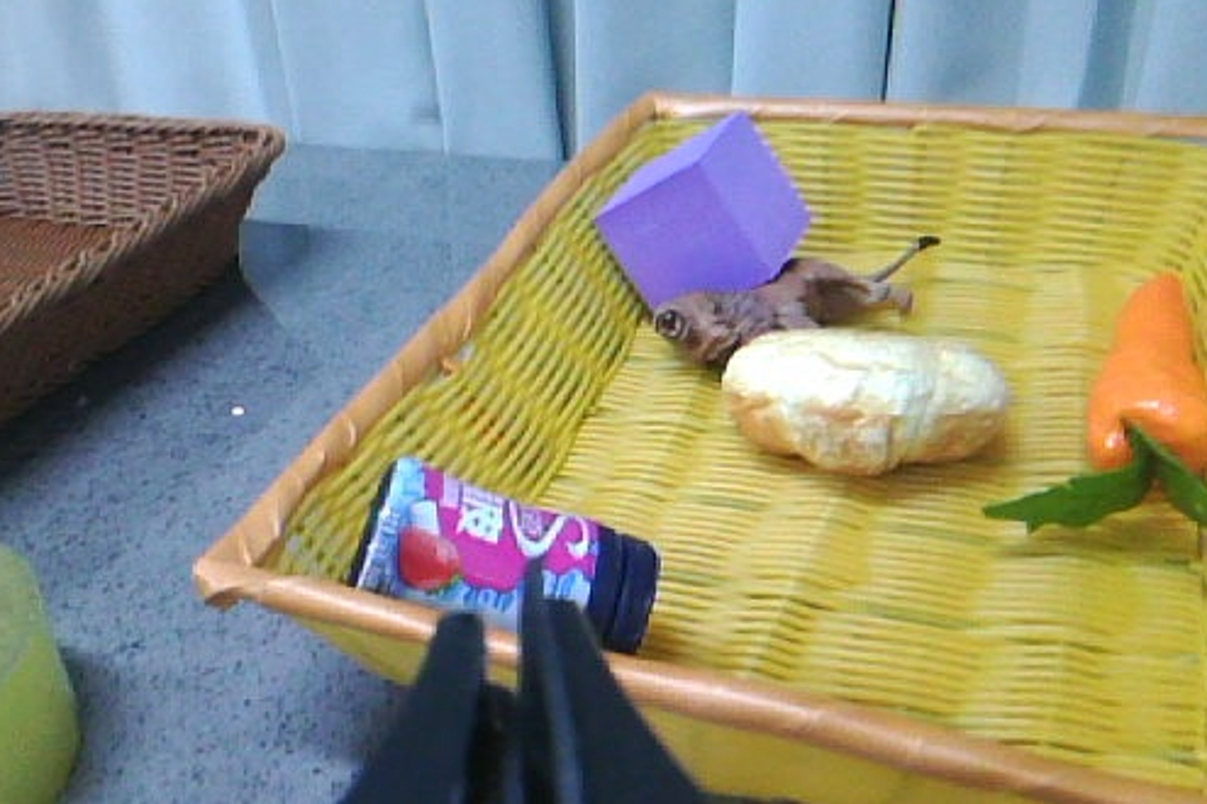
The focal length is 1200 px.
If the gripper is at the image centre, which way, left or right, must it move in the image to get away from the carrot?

Left.

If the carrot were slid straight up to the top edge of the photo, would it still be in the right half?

Yes.

